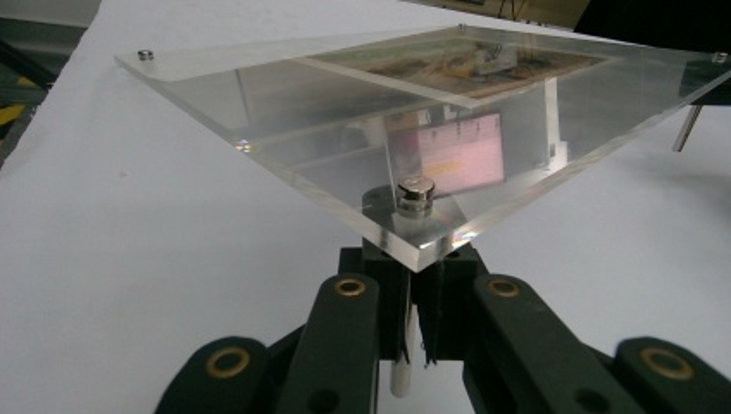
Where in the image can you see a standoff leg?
(400, 378)

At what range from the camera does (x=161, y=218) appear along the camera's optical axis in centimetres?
16.1

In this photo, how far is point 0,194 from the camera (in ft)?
0.499

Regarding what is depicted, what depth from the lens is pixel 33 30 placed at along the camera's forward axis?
3.417ft

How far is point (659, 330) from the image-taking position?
17.8cm

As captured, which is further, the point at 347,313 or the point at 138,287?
the point at 138,287

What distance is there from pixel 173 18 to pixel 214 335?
26.4 cm

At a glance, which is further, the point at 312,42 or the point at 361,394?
the point at 312,42

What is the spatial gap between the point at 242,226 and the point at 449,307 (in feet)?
0.380

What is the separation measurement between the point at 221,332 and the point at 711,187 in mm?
361

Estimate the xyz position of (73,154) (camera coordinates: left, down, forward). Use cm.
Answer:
(13.7, -2.5, 17.4)

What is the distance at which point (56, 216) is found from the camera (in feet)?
0.492

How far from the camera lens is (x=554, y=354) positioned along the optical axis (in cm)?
5.5

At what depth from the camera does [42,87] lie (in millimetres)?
980

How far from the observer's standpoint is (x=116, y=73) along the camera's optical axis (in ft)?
0.736

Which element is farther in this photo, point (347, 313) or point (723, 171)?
point (723, 171)

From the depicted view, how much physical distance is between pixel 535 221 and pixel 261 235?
152 mm

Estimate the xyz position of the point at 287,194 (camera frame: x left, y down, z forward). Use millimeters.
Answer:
(39, -7, 187)
